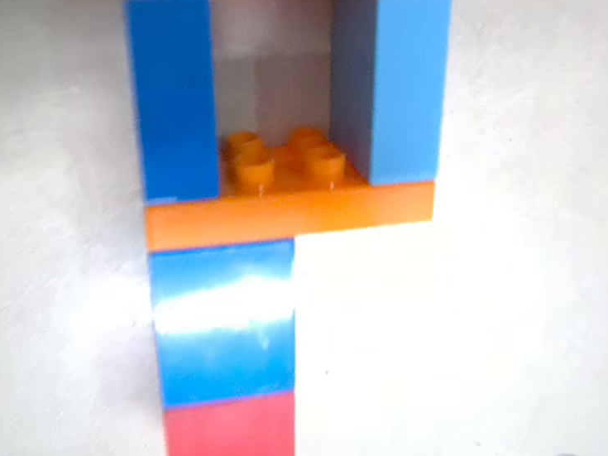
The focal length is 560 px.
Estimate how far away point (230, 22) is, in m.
0.130
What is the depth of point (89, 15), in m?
0.124
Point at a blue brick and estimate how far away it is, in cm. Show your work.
Pixel: (221, 289)
Endpoints: (155, 331), (293, 317)
Span in the image = sqrt((293 - 155)**2 + (331 - 317)**2) = 139 px
Actual span ~ 3.1 cm
Distance = focal length * actual span / span in the image = 560 * 3.1 / 139 = 12.5 cm
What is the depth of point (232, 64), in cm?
13.3
